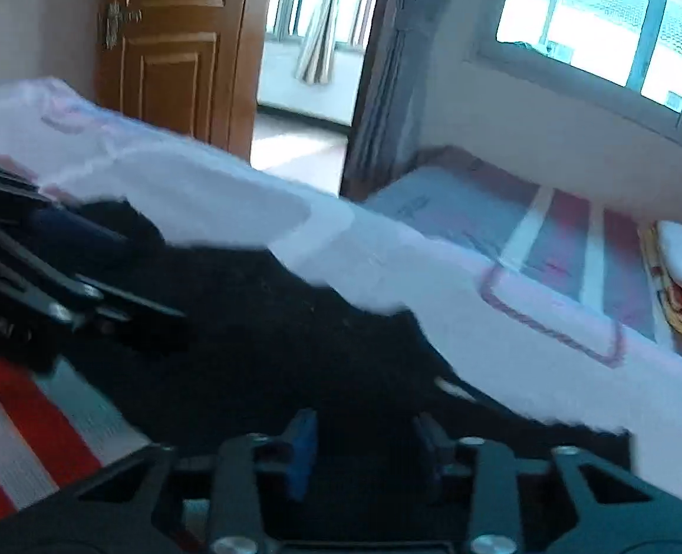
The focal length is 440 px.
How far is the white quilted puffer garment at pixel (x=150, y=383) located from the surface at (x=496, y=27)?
not found
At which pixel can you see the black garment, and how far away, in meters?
(x=289, y=355), 0.18 m
